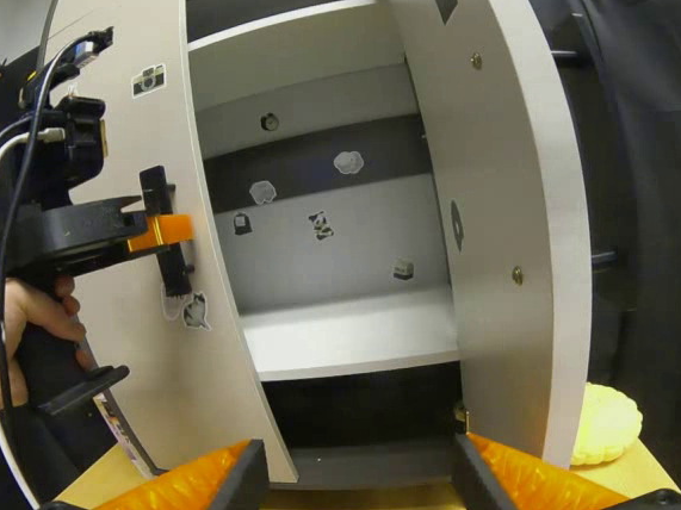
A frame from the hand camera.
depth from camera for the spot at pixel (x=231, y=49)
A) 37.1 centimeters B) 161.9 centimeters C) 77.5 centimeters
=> A
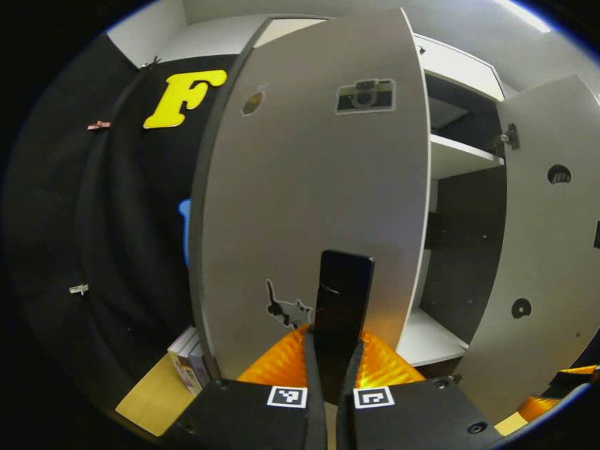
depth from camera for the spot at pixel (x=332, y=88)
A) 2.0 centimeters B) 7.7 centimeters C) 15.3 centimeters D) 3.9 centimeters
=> C
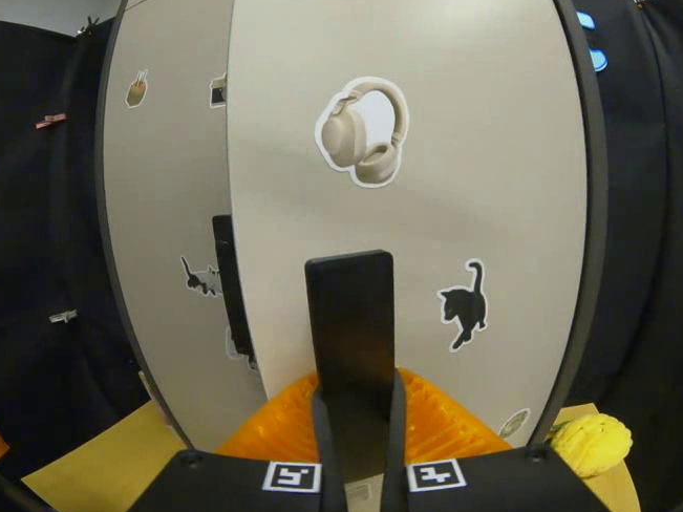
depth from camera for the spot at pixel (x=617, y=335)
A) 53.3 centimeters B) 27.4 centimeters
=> A
